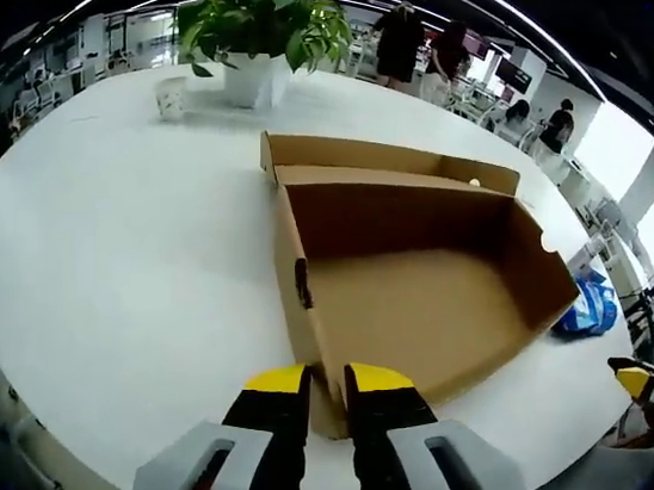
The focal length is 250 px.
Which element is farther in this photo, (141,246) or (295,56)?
(295,56)

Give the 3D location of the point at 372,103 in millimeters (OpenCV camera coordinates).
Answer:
(130, -411, 637)

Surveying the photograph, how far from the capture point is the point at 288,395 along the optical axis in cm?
8.0

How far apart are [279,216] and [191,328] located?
0.376ft

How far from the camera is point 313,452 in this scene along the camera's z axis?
0.433 feet

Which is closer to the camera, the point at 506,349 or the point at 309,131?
the point at 506,349

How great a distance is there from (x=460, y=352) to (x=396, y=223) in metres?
0.132

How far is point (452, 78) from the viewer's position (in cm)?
202.2

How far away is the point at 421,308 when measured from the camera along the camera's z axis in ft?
0.686

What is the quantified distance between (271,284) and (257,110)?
0.407m

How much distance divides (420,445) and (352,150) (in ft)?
1.074

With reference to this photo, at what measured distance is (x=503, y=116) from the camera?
90.75 inches

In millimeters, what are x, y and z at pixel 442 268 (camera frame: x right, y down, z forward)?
(124, 25, 251)

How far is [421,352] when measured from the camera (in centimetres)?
17.8

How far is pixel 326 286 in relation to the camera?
20.9 centimetres

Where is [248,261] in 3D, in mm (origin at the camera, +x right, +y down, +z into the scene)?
(-72, 15, 225)

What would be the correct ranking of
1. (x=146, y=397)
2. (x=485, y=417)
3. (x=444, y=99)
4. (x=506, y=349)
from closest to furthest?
(x=146, y=397) < (x=485, y=417) < (x=506, y=349) < (x=444, y=99)

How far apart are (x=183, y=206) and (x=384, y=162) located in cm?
27.3

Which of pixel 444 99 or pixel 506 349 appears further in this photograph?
pixel 444 99

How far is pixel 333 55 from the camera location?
1.406 ft

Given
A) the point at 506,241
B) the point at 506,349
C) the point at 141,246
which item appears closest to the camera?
the point at 506,349

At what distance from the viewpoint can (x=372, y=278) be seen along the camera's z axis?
0.225 m

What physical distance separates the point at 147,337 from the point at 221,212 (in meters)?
0.152
